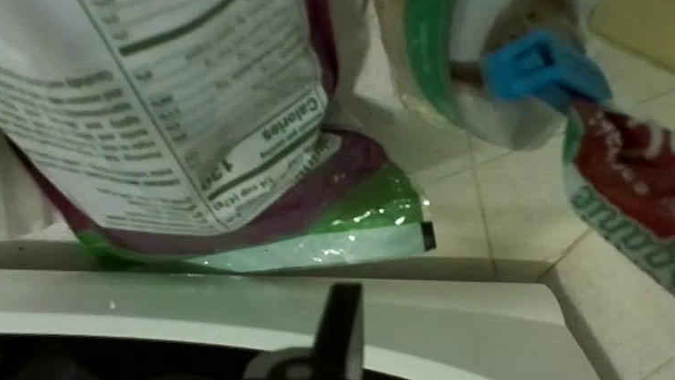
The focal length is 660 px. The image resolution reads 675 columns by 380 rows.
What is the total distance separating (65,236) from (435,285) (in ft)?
0.534

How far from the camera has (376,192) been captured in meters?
0.246

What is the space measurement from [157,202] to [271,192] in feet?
0.110

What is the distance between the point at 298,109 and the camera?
0.636ft

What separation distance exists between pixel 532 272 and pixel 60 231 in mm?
242

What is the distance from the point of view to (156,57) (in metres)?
0.156

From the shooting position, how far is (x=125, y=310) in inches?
9.57

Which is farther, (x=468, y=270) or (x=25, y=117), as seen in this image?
(x=468, y=270)

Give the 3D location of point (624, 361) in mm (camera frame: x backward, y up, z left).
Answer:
(-321, -88, -147)

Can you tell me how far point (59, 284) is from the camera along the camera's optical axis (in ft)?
0.793

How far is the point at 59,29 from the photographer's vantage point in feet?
0.481

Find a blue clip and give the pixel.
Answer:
[543,70]

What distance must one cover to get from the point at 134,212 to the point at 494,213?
182mm

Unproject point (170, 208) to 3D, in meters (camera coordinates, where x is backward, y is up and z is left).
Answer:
(-0.197, -0.006, 0.048)

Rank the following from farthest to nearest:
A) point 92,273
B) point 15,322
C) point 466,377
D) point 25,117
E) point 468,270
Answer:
point 468,270, point 466,377, point 92,273, point 15,322, point 25,117

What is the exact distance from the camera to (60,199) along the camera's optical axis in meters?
0.235

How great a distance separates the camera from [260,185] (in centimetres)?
20.3

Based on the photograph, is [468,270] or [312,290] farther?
[468,270]
